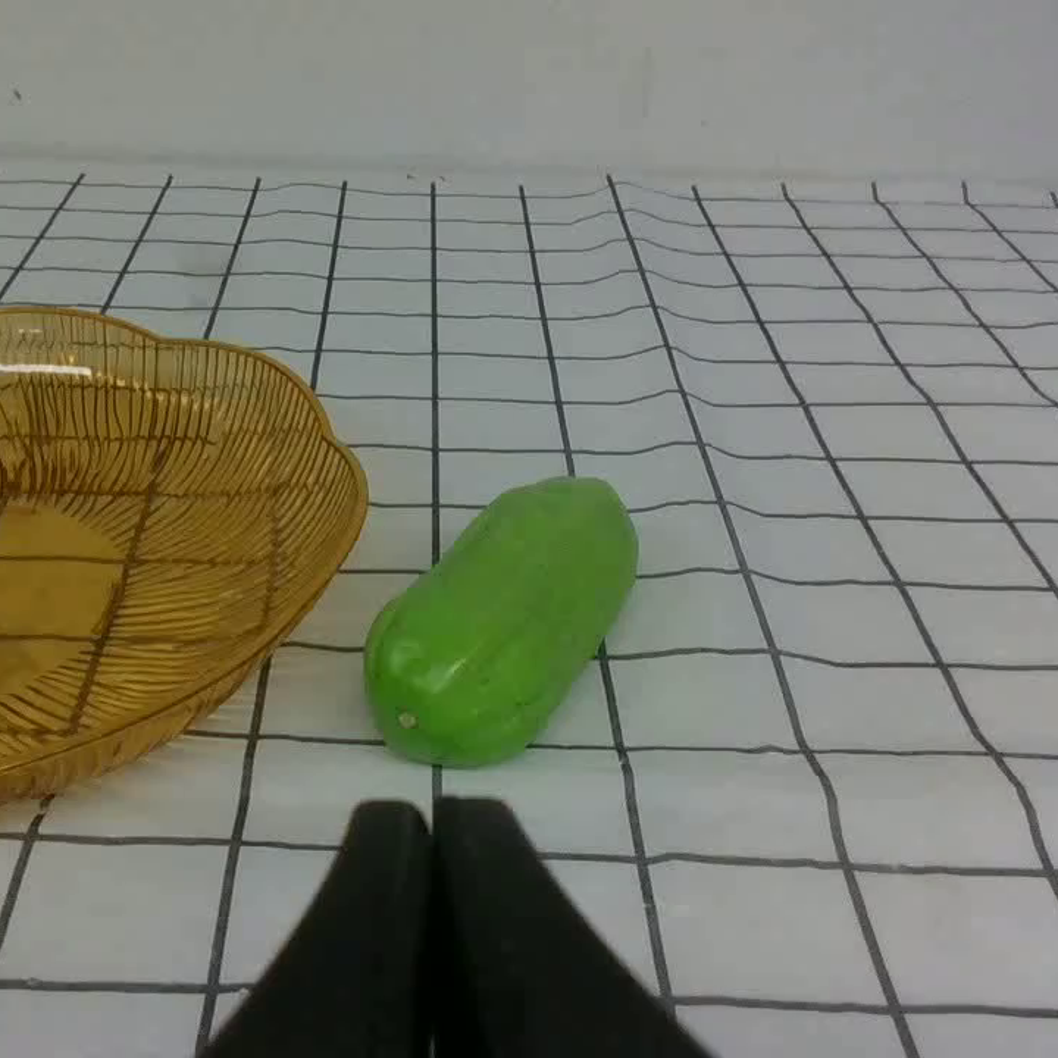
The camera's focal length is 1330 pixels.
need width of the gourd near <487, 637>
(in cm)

roughly 5 centimetres

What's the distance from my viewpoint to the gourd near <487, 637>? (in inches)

Depth: 13 inches.

